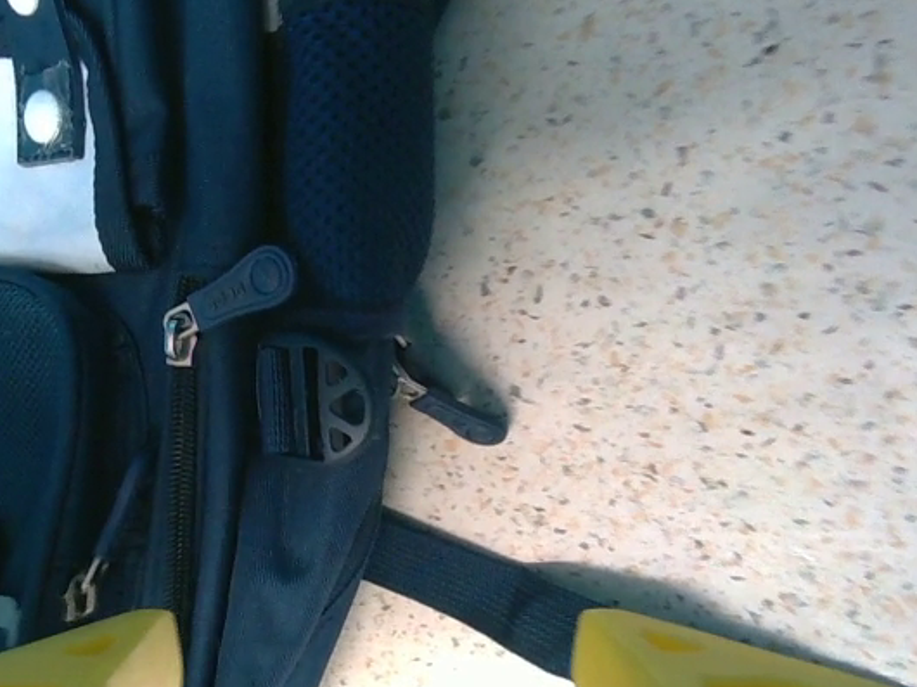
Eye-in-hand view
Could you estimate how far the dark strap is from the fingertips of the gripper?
4.8 inches
